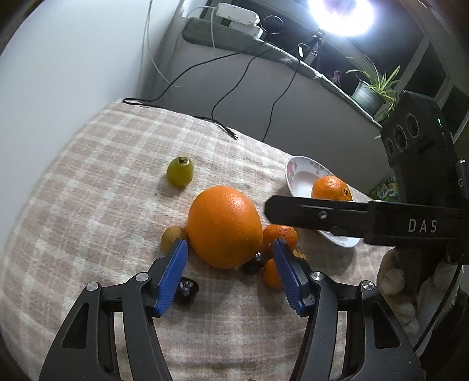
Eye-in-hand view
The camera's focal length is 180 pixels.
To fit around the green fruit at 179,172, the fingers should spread 0.03 meters.
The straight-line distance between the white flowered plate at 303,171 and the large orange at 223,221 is 0.23 meters.
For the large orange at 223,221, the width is 0.06 meters.
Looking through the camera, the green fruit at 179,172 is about 0.19 meters away.
